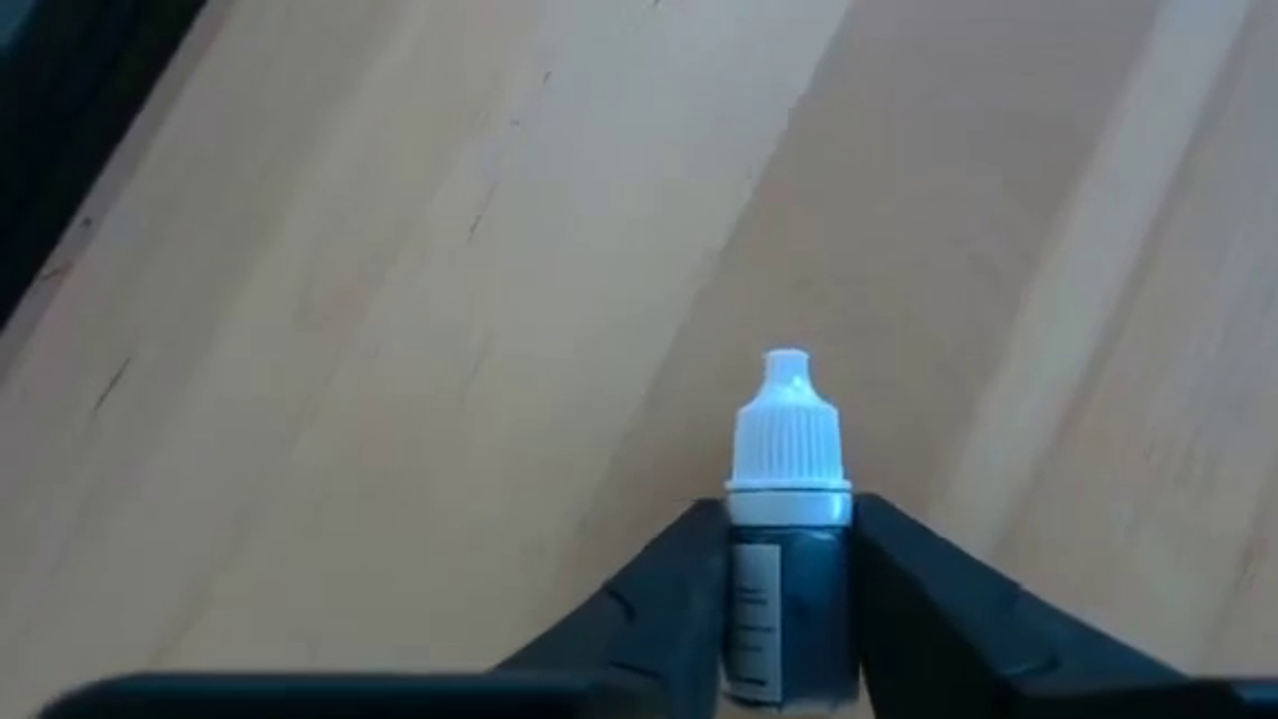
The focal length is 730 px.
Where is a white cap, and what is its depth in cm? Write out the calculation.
Location: (788, 489)
Endpoints: (735, 437), (840, 437)
Apparent size = 840 − 735 = 105 px
Real size ≈ 1.4 cm
Depth = focal length × real size / apparent size = 730 × 1.4 / 105 = 9.7 cm
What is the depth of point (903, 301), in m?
0.11
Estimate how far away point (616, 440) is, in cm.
11.0
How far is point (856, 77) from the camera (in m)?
0.12
